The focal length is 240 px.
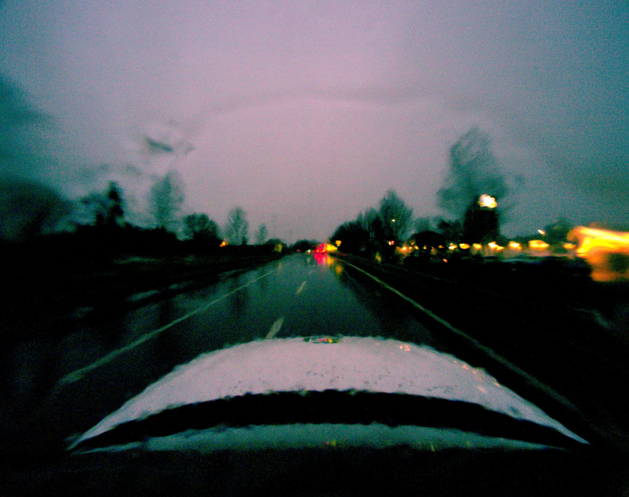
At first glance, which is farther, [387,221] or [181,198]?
[387,221]

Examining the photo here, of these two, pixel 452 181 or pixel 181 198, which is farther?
pixel 181 198

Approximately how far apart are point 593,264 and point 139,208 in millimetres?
32324

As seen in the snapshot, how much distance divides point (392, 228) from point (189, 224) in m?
16.4

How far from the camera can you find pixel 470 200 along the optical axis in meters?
10.4

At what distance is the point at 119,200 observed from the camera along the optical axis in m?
33.4

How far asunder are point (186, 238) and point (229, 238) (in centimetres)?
1421

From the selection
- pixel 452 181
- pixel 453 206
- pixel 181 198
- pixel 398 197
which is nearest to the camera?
pixel 452 181

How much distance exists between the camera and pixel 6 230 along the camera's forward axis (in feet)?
67.6

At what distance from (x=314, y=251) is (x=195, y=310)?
63950mm

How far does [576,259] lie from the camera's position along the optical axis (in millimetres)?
18503

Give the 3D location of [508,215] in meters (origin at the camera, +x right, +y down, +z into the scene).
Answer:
(7.46, -1.22, 9.26)

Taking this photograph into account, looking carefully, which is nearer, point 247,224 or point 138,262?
point 247,224

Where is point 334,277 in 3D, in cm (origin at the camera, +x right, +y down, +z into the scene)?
(325, 612, 4845)

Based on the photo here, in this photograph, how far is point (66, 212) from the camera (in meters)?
32.8

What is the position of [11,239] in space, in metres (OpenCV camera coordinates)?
(-26.98, -0.66, 20.64)

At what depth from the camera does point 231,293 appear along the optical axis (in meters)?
8.14

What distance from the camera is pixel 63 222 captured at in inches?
1257

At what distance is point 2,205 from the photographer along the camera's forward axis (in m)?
20.4

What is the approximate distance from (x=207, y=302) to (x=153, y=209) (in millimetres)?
11925

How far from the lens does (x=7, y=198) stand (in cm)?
2047

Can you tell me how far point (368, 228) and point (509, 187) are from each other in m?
22.7

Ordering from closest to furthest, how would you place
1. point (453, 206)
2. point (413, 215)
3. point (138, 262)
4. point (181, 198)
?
point (453, 206) → point (181, 198) → point (413, 215) → point (138, 262)
